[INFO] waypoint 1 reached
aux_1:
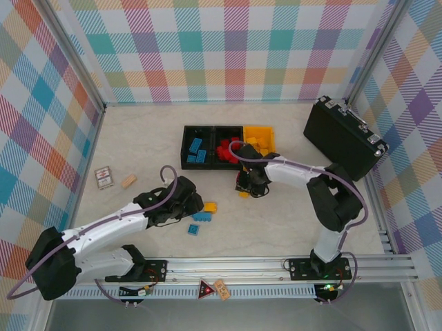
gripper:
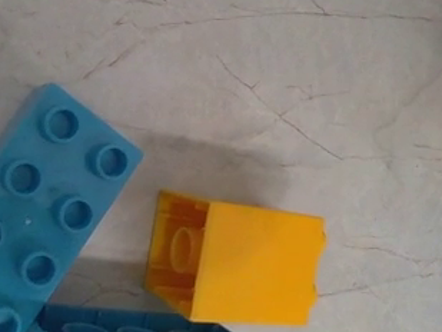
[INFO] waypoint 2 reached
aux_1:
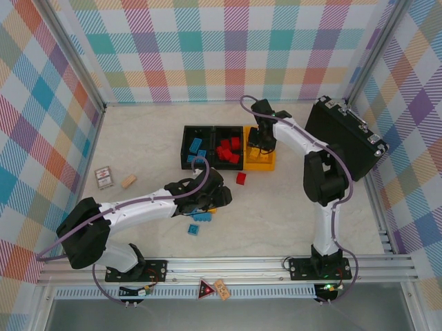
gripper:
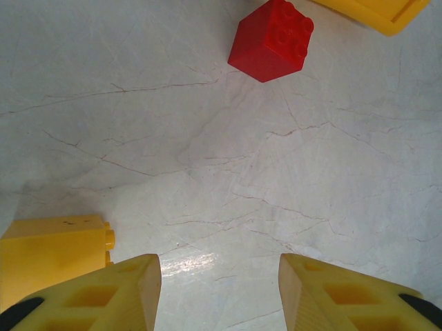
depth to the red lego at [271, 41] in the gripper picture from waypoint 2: 15.1 cm
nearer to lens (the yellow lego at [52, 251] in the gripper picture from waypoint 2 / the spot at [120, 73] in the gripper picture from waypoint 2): the yellow lego at [52, 251] in the gripper picture from waypoint 2
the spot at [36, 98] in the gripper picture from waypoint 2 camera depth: 13.1 cm
